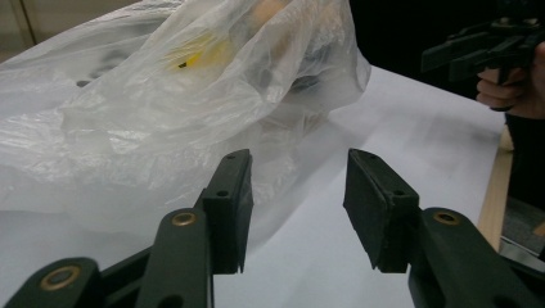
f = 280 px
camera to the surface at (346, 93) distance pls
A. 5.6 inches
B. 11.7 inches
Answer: B
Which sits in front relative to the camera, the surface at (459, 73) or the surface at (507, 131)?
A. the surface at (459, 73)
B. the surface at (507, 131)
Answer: A
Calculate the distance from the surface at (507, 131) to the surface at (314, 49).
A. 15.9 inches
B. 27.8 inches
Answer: A
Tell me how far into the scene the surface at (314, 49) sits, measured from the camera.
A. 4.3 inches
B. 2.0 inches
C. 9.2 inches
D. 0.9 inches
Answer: C
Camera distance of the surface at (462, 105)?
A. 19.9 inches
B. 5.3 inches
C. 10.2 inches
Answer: A
